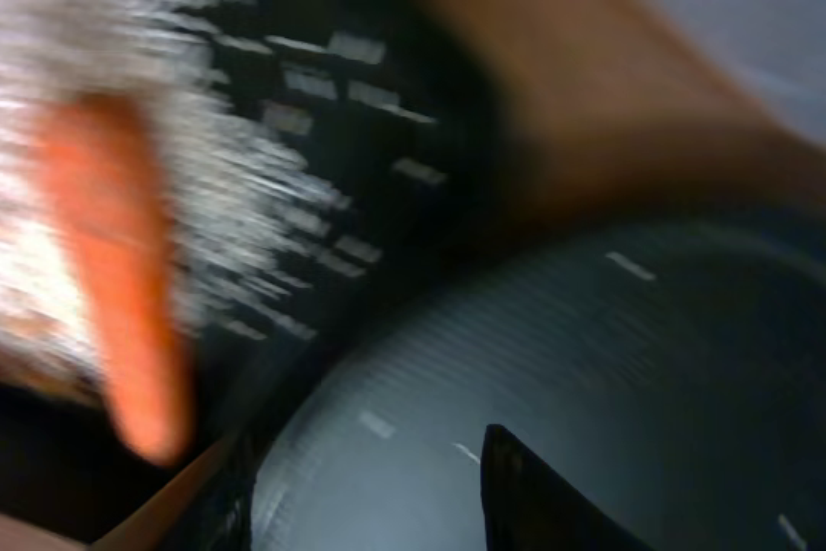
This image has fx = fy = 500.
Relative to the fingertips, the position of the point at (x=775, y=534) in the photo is lower.
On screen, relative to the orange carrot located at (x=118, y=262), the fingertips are lower.
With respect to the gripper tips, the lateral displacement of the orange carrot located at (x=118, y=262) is 6.7 centimetres left.
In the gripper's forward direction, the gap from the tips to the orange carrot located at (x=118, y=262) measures 5.0 centimetres.
